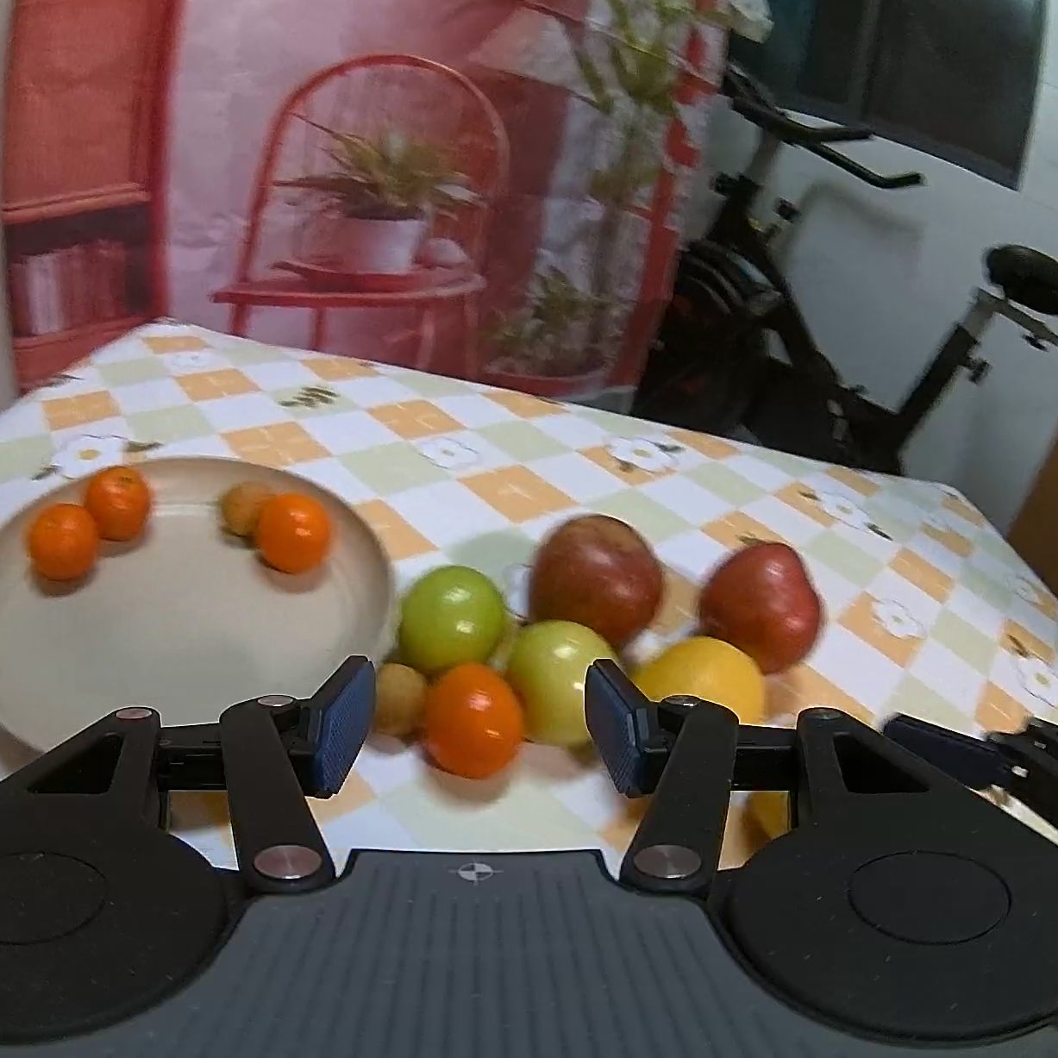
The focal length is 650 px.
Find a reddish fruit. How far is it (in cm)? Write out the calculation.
Position in the image: (597, 573)
Edges: (535, 556), (661, 599)
Size in pixels = √((661 - 535)² + (599 - 556)²) = 133 px
Real size ≈ 5.8 cm
Depth = focal length × real size / size in pixels = 650 × 5.8 / 133 = 28.3 cm
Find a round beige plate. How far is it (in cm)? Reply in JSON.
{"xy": [180, 623], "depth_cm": 25.5}
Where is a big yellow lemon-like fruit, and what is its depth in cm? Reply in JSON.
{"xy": [712, 670], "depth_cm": 22.1}
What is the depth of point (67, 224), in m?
0.589
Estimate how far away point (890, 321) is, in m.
1.247
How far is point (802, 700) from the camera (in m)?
0.284
